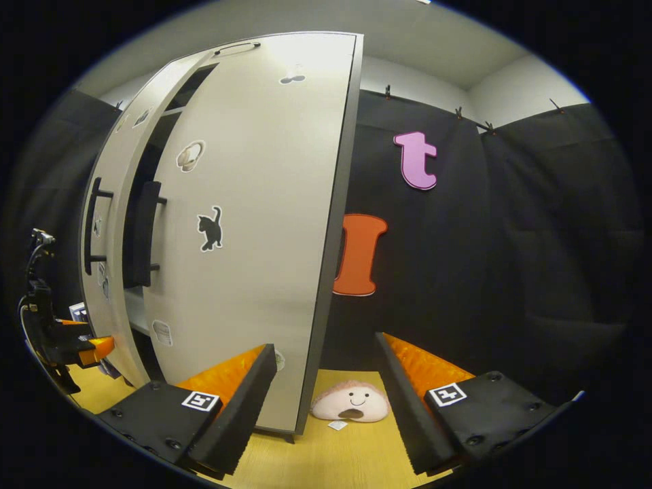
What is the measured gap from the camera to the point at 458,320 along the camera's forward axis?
780mm

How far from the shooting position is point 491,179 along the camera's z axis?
0.778 m

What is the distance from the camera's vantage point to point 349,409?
17.00 inches

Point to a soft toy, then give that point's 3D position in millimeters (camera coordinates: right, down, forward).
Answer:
[350, 402], at (71, 483, 436)

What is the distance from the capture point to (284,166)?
0.246m

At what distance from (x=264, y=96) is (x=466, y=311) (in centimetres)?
106.9

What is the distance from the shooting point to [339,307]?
79.1 centimetres

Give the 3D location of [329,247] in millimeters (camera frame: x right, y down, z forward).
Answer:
(4, 4, 262)

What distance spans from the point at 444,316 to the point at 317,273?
0.802 metres

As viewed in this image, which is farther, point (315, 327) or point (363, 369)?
point (363, 369)

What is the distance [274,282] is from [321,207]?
116mm

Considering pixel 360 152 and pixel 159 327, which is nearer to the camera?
pixel 159 327

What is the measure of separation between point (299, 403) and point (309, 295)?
0.739ft

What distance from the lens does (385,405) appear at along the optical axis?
17.26 inches

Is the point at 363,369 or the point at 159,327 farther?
the point at 363,369

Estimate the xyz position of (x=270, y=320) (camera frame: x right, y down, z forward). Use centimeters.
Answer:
(-6.8, 10.7, 24.9)

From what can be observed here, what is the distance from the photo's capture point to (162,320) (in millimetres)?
229

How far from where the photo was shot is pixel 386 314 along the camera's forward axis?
79.2cm
